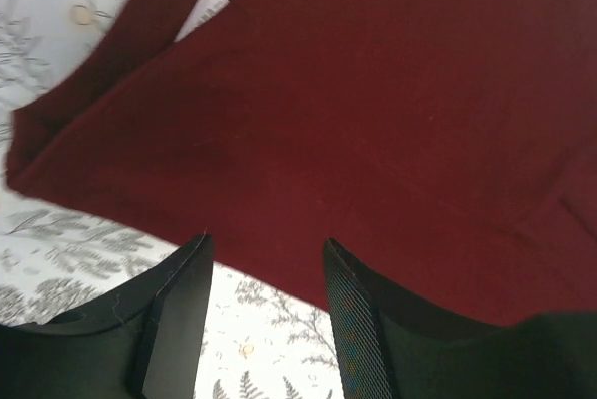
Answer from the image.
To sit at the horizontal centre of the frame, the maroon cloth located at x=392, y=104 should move left.
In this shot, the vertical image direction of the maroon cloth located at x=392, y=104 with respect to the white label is down.
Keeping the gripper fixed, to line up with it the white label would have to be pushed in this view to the right.
